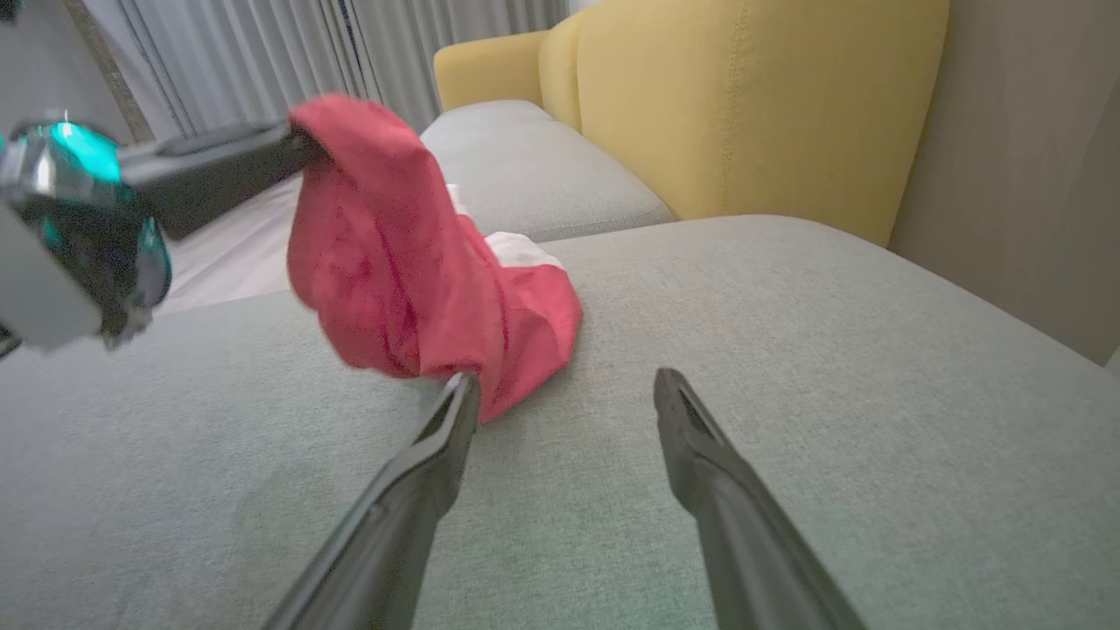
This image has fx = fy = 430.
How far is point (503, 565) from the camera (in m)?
0.17
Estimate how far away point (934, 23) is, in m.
0.49
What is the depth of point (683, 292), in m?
0.32
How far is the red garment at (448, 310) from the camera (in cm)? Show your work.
Actual size ≈ 14.1 cm
Opposite edges: (303, 177), (533, 389)
Size in the image = sqrt((533 - 303)^2 + (389 - 177)^2) = 313 px
Depth = focal length * actual size / size in the image = 430 * 14.1 / 313 = 19.4 cm
